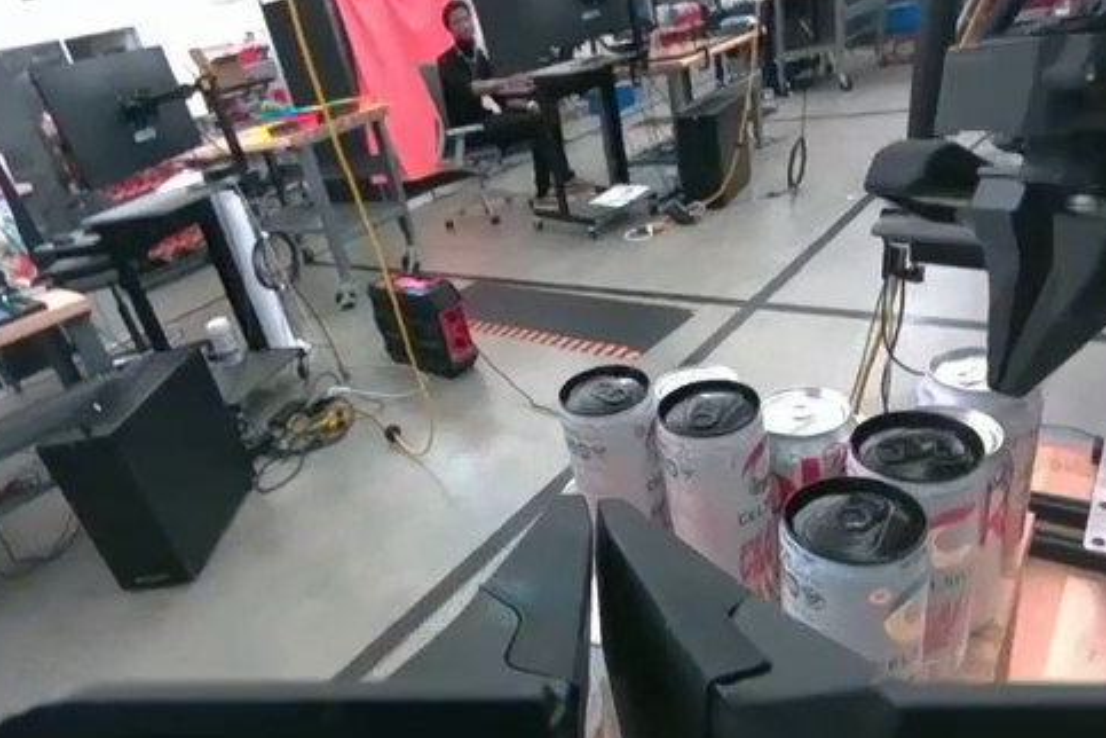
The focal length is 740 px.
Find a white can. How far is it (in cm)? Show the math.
Position in the image: (713, 436)
Opposite edges: (667, 498), (769, 486)
Apparent size = sqrt((769 - 667)^2 + (498 - 486)^2) = 103 px
Actual size: about 5.4 cm
Distance from the camera = focal length * actual size / apparent size = 740 * 5.4 / 103 = 38.8 cm
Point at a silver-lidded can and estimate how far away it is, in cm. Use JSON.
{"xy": [804, 411], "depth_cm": 42.5}
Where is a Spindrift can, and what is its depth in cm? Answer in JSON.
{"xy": [917, 450], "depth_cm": 32.7}
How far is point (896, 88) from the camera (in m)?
5.748
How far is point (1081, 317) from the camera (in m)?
0.291
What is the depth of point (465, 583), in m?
2.041
